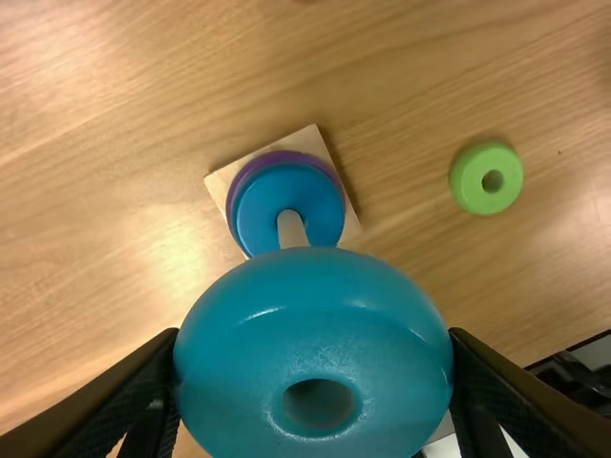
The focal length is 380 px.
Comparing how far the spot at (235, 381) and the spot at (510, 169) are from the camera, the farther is the spot at (510, 169).
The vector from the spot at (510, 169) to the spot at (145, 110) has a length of 259 millimeters.
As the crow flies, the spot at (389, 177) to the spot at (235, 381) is 230 millimeters.
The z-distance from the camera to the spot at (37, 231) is 264 millimeters.
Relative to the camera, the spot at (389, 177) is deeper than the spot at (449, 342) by 201 millimeters.
